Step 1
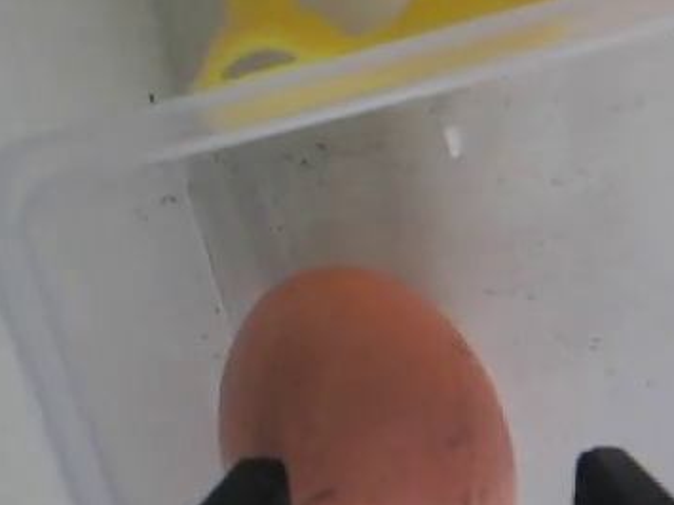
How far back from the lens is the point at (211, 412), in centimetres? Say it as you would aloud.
Seventeen centimetres
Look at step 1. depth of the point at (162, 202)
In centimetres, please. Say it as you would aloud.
Sixteen centimetres
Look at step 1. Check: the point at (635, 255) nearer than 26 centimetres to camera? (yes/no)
Yes
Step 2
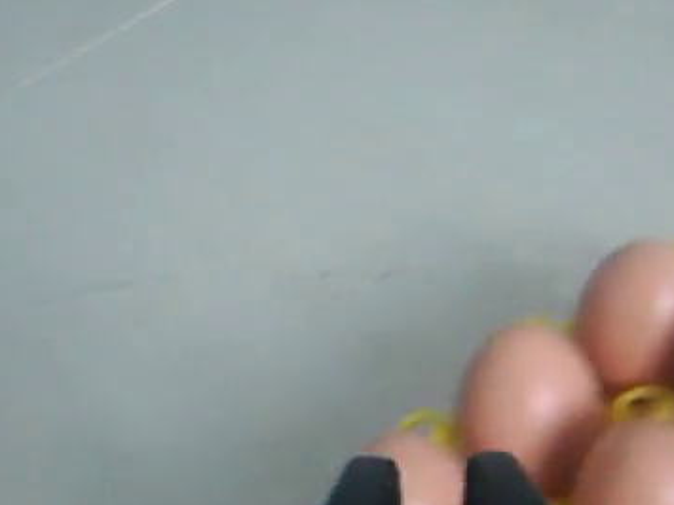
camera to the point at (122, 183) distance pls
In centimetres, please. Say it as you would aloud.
Fifty-five centimetres
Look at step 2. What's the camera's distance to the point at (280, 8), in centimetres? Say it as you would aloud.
Sixty-five centimetres
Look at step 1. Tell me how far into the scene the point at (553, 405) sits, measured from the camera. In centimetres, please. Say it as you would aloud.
Sixteen centimetres
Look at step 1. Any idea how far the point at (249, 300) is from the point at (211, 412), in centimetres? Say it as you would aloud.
Two centimetres
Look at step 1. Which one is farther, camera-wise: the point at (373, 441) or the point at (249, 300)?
The point at (249, 300)
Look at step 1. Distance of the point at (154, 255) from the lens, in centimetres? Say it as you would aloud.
Sixteen centimetres
